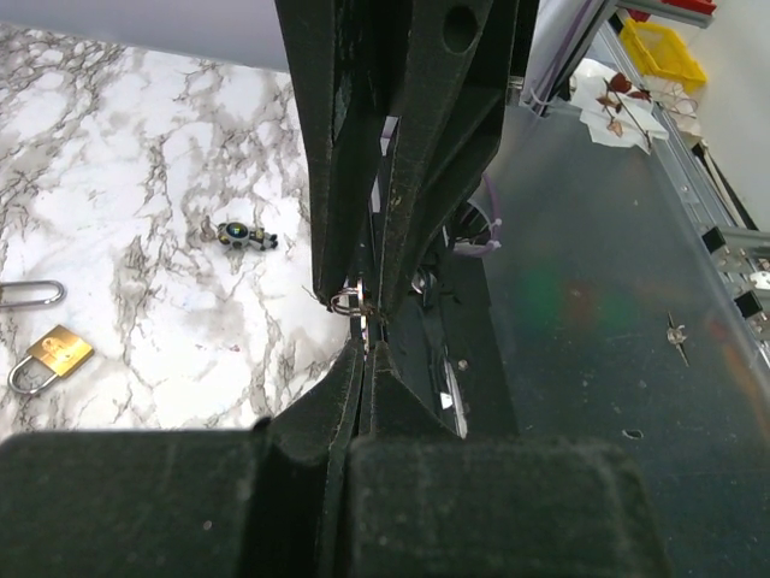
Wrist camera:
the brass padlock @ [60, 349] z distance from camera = 37.5 cm.
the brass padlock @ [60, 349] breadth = 3.5 cm.
